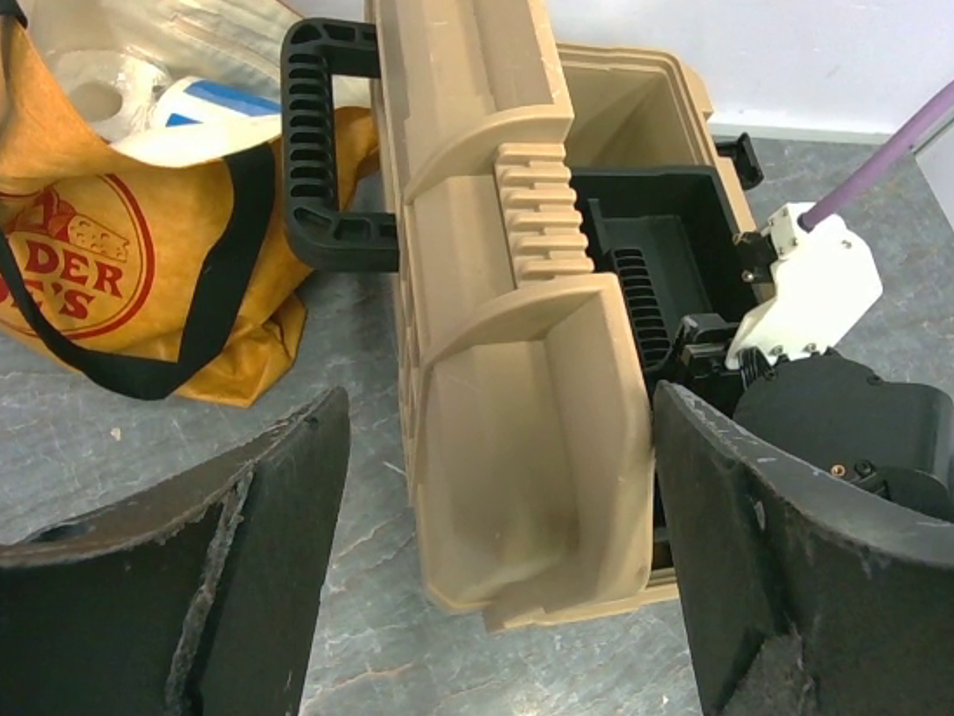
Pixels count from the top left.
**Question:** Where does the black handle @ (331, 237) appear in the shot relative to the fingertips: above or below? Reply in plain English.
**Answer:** The black handle @ (331, 237) appears above the fingertips in the shot.

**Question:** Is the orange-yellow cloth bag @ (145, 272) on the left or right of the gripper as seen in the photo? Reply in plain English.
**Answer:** In the photo, the orange-yellow cloth bag @ (145, 272) is found to the left of the gripper.

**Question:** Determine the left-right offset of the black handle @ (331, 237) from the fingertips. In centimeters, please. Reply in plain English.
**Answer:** Laterally, the black handle @ (331, 237) lies away from the gripper tips by 7.3cm left.

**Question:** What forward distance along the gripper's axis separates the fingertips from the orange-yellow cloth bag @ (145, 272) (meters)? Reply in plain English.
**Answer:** The remaining forward travel before the fingers are even with the orange-yellow cloth bag @ (145, 272) is 0.234m.

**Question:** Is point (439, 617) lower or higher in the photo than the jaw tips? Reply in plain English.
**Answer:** In the photo, point (439, 617) appears lower than the jaw tips.

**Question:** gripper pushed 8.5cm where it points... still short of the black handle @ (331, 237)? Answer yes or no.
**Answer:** yes

